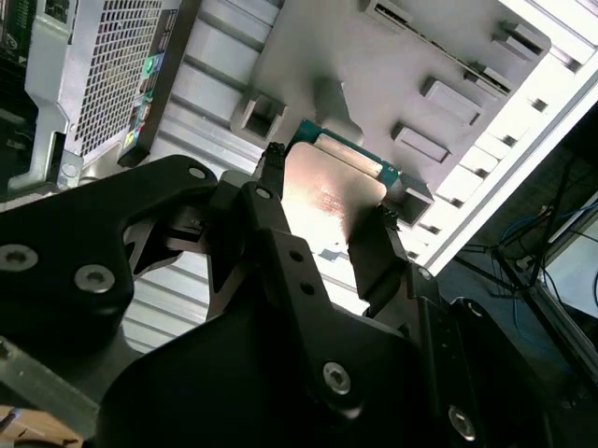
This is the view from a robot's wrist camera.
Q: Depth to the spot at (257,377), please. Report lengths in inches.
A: Maybe 2.5 in.
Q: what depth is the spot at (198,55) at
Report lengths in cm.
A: The depth is 33.4 cm.
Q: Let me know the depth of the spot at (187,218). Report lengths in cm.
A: The spot at (187,218) sits about 10.3 cm away.
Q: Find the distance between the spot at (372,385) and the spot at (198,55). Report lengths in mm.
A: Approximately 337 mm.
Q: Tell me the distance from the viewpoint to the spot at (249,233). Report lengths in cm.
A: It's roughly 9.5 cm from the lens.
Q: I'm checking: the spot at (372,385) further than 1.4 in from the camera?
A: Yes.
